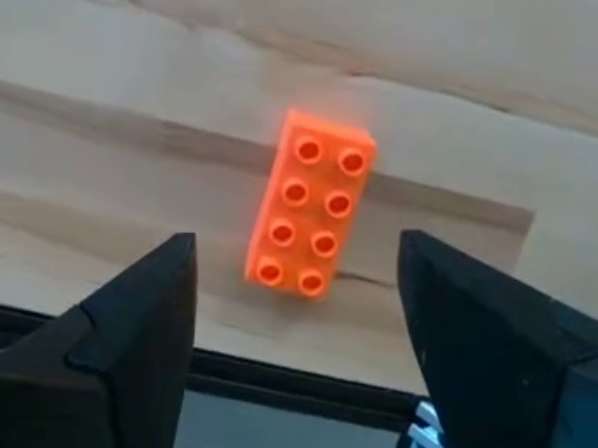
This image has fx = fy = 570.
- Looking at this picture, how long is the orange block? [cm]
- About 6.6 cm.
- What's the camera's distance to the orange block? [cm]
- About 20.7 cm.
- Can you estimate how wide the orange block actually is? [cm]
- About 3.3 cm.
